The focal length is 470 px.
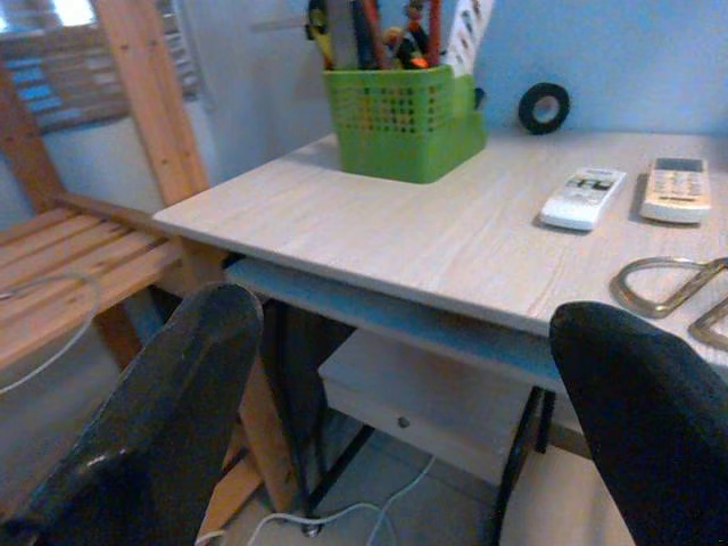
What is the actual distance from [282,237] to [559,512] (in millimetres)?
742

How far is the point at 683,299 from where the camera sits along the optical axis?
0.294 m

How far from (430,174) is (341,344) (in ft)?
1.315

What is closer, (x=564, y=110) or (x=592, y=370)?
(x=592, y=370)

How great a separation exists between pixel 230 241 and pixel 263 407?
40.2 cm

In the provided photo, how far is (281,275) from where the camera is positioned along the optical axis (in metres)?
0.508

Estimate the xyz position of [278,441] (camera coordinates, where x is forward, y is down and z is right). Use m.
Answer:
(0.819, 0.296, -0.159)

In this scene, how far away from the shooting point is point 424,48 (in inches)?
19.63

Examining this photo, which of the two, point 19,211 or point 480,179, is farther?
point 19,211

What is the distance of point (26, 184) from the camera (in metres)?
0.793

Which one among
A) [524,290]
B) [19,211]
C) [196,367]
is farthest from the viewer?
[19,211]

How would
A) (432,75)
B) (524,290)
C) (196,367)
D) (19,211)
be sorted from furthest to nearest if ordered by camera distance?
(19,211) → (432,75) → (524,290) → (196,367)

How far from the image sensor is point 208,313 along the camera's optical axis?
0.261 ft

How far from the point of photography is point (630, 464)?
7.6 centimetres

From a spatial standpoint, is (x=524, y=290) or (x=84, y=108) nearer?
(x=524, y=290)

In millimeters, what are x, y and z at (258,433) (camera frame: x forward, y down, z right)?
(786, 270, -185)

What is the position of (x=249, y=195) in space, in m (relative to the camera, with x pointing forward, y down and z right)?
(0.557, -0.096, -0.142)

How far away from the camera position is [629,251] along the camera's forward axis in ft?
1.157

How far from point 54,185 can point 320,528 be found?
0.801 metres

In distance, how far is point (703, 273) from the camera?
0.316m

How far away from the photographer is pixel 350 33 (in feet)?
1.636

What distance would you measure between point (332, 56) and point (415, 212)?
0.211 m

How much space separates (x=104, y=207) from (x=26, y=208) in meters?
0.178
